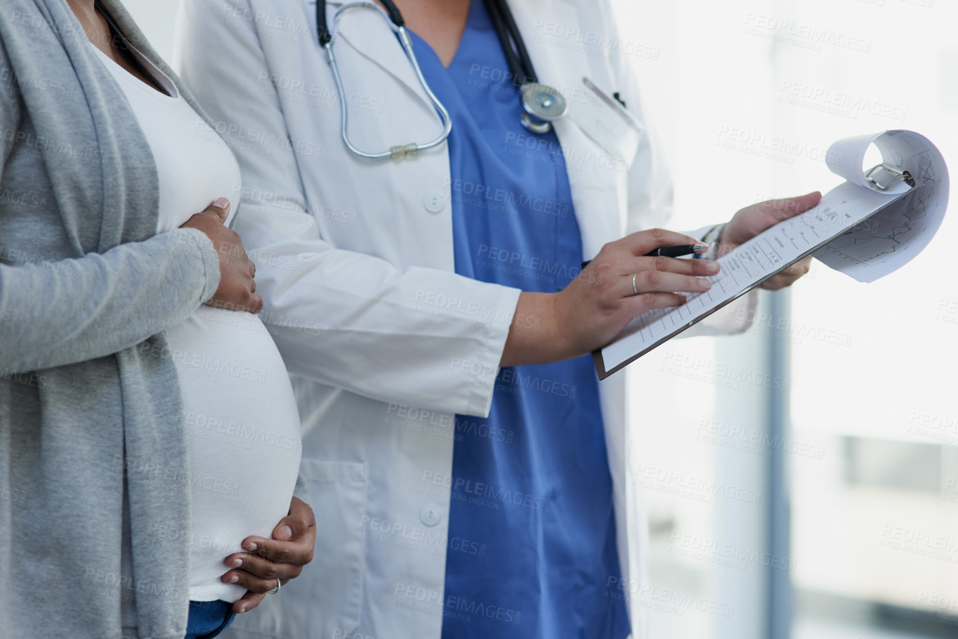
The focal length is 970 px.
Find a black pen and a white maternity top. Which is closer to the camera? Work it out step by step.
Black pen: at (671, 251), depth ≈ 81.7 cm
White maternity top: at (217, 362), depth ≈ 72.3 cm
Comparison: 72.3 < 81.7
Closer to the camera: white maternity top
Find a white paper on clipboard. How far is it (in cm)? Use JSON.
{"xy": [823, 234], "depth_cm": 77.2}
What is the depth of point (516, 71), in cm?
96.2
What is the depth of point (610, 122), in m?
0.99
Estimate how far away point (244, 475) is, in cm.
72.0
